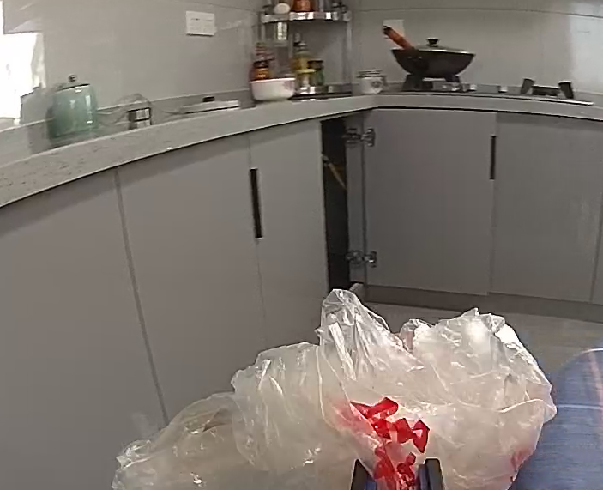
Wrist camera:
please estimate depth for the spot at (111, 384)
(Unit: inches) About 29.0 in
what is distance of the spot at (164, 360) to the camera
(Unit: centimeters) About 86.0 cm
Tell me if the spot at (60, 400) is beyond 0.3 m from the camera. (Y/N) Y
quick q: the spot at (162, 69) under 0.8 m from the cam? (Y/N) N
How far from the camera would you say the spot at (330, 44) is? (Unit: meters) About 2.359 m
